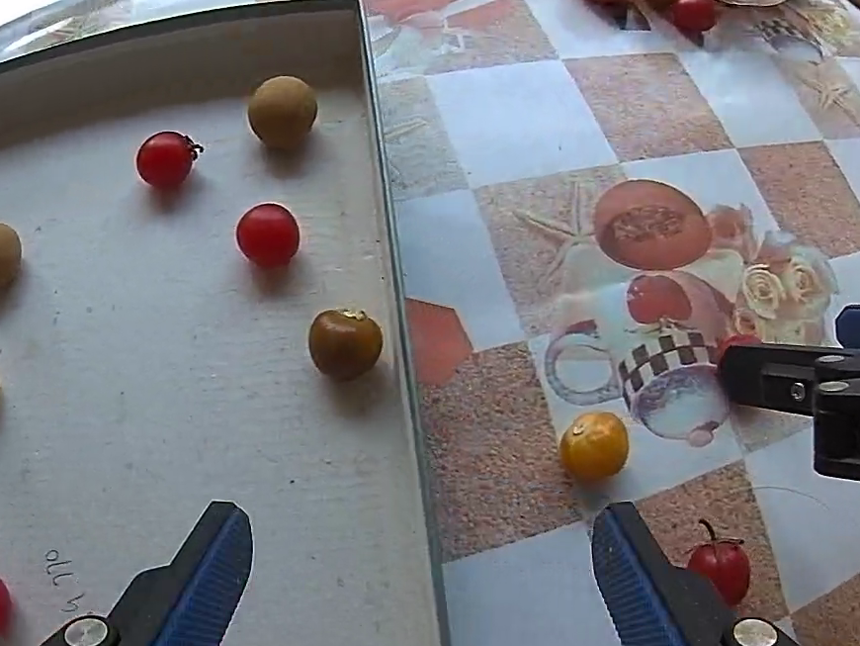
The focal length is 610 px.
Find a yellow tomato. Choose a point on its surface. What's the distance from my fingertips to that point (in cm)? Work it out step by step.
Where the fingertips would meet: pixel (420, 511), depth ≈ 13.1 cm
Yellow tomato: pixel (593, 450), depth ≈ 17.8 cm
Ahead = object depth − fingertip depth = 17.8 − 13.1 = 4.7 cm
Right of the fingertips ≈ 5.2 cm
Down from the fingertips ≈ -0.5 cm
Straight-line distance = √(ahead² + right² + down²) = √(4.7² + 5.2² + (-0.5)²) = 7.0 cm
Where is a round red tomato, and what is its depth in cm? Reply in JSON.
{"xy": [165, 159], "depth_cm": 20.3}
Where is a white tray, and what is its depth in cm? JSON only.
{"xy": [159, 383], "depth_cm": 19.1}
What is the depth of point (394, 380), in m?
0.197
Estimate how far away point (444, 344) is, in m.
0.205
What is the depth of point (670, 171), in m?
0.237
